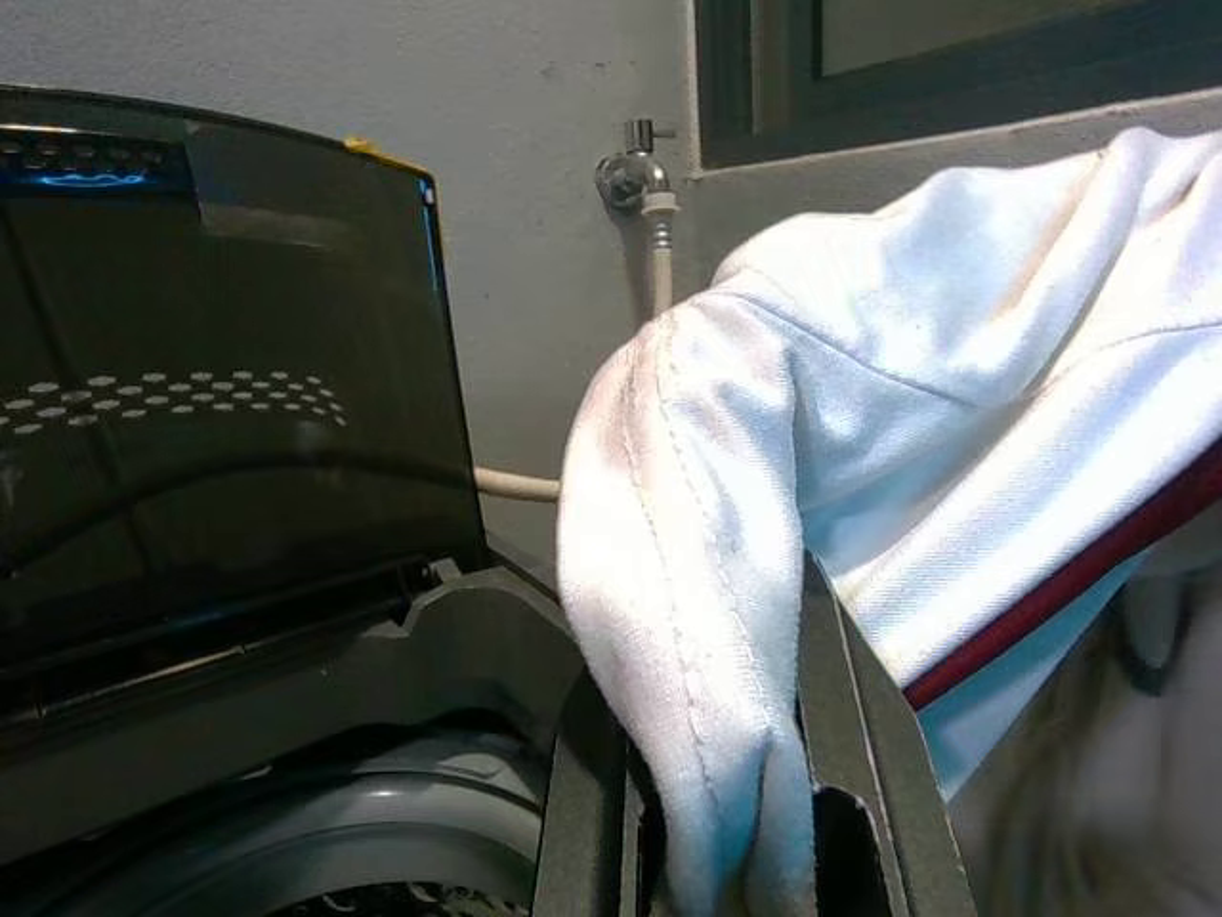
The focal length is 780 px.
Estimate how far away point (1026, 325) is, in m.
0.117
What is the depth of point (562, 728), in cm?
7.5
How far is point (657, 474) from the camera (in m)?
0.081
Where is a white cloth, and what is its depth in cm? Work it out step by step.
Location: (930, 390)
Edges: (696, 299), (1027, 590)
Apparent size = √((1027 - 696)² + (590 - 299)²) = 441 px
Real size ≈ 5.7 cm
Depth = focal length × real size / apparent size = 780 × 5.7 / 441 = 10.1 cm
